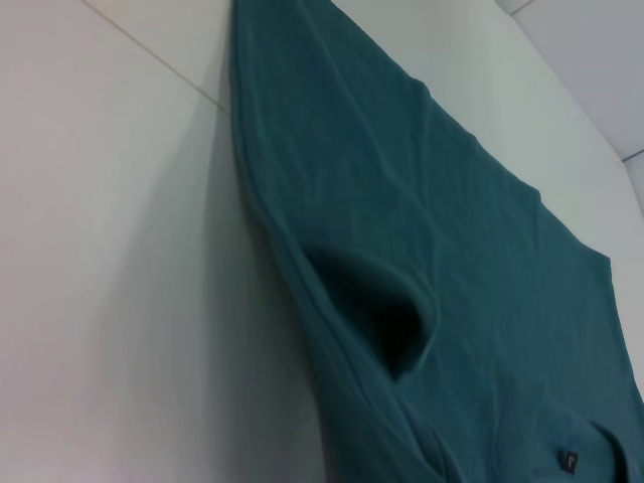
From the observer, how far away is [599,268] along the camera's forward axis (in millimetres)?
670

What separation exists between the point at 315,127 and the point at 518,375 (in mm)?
220

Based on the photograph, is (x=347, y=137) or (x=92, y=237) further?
(x=347, y=137)

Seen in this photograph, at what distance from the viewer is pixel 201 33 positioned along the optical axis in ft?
1.05

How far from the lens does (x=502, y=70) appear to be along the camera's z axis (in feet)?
2.39

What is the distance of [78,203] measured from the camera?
8.77 inches

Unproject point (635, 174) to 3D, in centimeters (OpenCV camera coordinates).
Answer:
(54.1, -12.1, 104.8)

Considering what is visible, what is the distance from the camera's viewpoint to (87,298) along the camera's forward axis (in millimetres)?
210

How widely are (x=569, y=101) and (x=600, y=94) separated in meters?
0.07

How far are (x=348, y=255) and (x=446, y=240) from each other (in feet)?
0.45

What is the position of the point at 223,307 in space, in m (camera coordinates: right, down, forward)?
(-0.038, 0.026, 0.254)

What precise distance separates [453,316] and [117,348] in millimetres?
237

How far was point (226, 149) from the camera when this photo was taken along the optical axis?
11.70 inches

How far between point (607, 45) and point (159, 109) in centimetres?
83.1

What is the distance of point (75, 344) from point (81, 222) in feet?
0.15

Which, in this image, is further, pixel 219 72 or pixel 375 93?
pixel 375 93

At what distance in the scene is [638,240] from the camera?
0.90 m

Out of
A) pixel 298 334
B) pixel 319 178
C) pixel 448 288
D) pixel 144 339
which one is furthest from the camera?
pixel 448 288

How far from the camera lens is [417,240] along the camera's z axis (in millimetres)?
396

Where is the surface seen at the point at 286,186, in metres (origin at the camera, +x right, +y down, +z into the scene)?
(-0.015, -0.030, 0.314)

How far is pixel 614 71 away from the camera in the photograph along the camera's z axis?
36.90 inches

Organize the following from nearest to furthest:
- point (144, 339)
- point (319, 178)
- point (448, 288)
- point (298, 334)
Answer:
1. point (144, 339)
2. point (298, 334)
3. point (319, 178)
4. point (448, 288)
